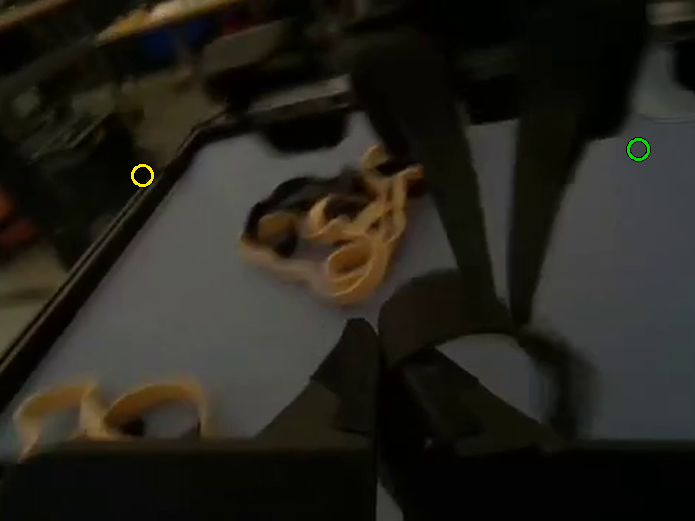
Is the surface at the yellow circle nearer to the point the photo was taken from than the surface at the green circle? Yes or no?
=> No
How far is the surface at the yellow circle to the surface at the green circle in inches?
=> 92.1 inches
